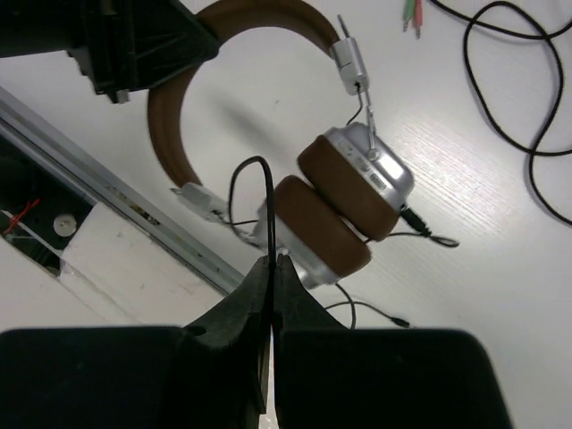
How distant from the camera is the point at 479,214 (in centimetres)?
39.4

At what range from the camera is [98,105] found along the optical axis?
43.8cm

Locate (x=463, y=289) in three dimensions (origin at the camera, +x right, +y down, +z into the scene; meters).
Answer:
(0.197, 0.081, 0.394)

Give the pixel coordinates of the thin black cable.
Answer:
(271,207)

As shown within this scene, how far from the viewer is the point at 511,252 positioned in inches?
15.34

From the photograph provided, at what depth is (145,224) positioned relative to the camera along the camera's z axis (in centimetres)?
43.2

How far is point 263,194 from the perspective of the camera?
41.8 cm

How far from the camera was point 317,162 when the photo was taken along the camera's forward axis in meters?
0.201

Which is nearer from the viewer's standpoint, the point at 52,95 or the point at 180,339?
the point at 180,339

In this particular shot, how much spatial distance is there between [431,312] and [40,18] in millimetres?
415

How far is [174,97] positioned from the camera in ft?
0.847

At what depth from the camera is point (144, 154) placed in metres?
0.432

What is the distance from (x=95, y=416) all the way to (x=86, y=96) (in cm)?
50.4

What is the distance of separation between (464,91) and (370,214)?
0.289m

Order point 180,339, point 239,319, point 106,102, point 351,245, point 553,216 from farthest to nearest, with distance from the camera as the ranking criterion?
point 106,102 > point 553,216 > point 351,245 > point 239,319 > point 180,339

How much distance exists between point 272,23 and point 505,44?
0.302 m

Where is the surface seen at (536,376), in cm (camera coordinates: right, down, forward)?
(27.5, 17.6, 38.6)

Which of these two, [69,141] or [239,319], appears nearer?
[239,319]
